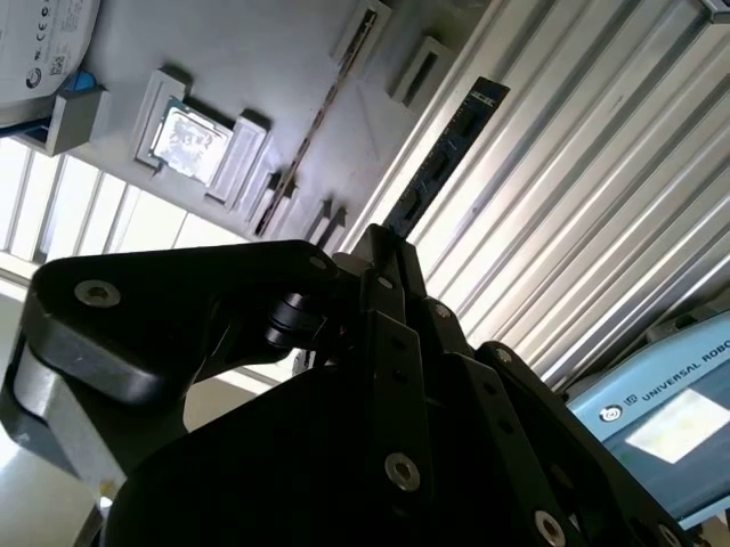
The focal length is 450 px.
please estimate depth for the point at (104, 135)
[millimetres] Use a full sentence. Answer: Measured from the camera, the point at (104, 135) is 256 millimetres away.
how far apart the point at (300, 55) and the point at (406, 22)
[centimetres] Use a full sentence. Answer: distance from the point at (300, 55) to the point at (406, 22) is roughly 5.9 centimetres
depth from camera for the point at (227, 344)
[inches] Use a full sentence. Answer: The camera is separated from the point at (227, 344) by 3.8 inches.
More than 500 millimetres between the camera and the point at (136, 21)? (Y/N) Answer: N.
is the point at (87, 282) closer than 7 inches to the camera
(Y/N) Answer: Y.
